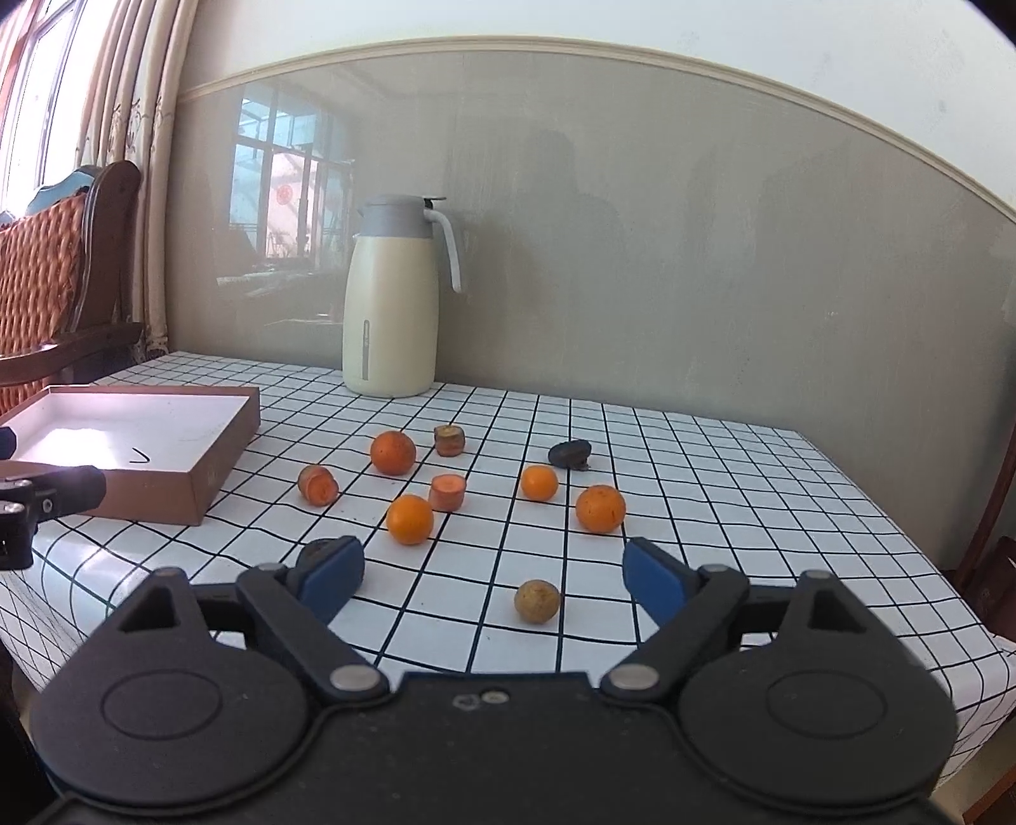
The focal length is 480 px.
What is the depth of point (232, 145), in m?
0.66
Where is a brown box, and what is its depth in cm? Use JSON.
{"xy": [164, 448], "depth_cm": 40.4}
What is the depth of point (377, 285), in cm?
57.1
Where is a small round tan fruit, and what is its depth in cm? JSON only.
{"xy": [538, 600], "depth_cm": 25.2}
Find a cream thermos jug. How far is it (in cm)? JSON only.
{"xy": [389, 322], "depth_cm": 58.5}
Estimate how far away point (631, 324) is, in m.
0.67
